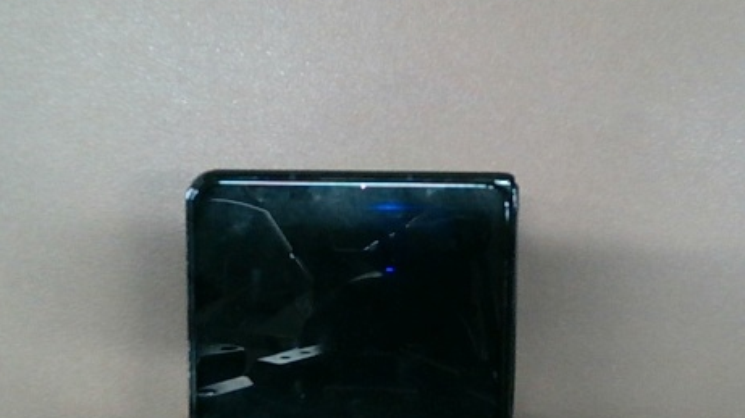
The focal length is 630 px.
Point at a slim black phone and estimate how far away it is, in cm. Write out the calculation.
Position in the image: (351, 296)
Opposite edges: (191, 381), (513, 381)
Span in the image = 513 - 191 = 322 px
Physical span ~ 6.8 cm
Distance from the camera = focal length * physical span / span in the image = 630 * 6.8 / 322 = 13.3 cm
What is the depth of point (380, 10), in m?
0.151
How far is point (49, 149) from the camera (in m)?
0.147
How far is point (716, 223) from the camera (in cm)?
16.3
